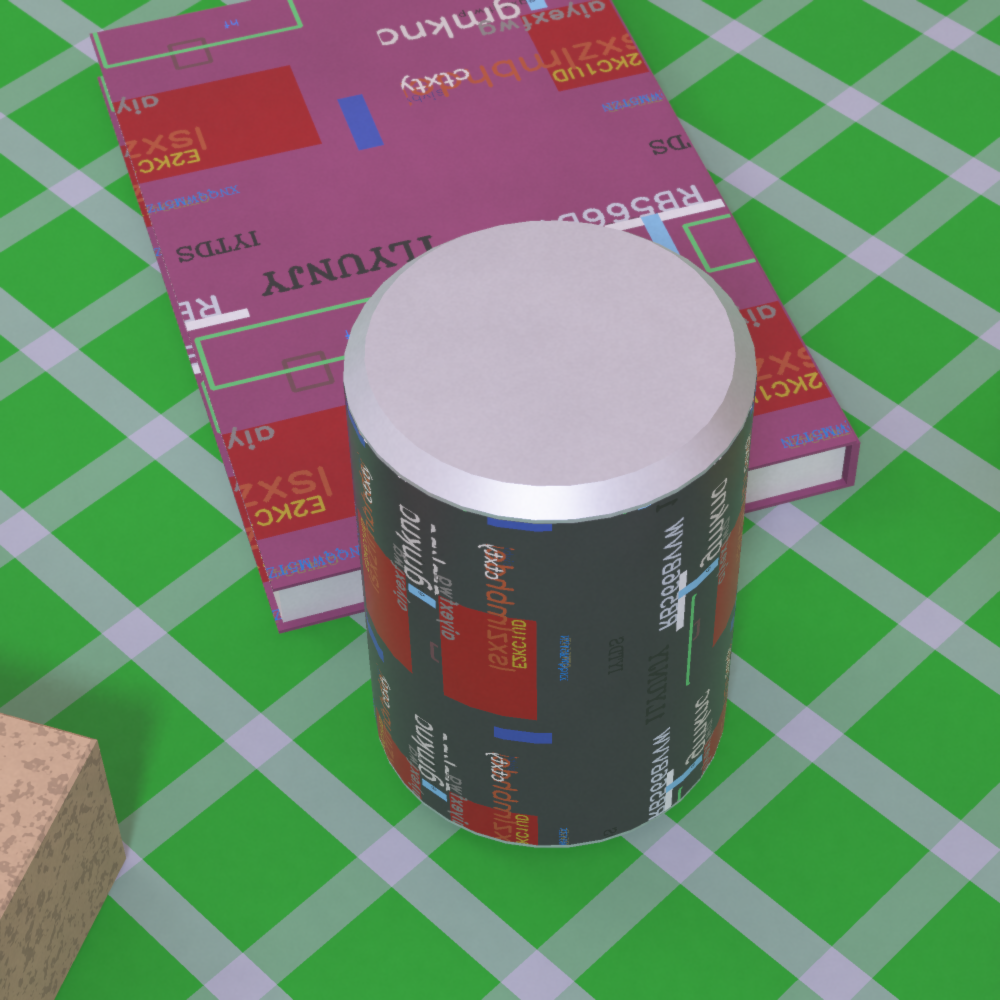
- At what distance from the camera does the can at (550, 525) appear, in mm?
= 412
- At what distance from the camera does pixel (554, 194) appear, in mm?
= 598
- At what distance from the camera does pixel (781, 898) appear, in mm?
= 484
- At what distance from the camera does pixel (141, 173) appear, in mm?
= 605
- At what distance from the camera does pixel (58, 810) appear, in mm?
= 450
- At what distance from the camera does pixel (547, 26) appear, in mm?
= 640
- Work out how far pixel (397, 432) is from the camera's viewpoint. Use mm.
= 419
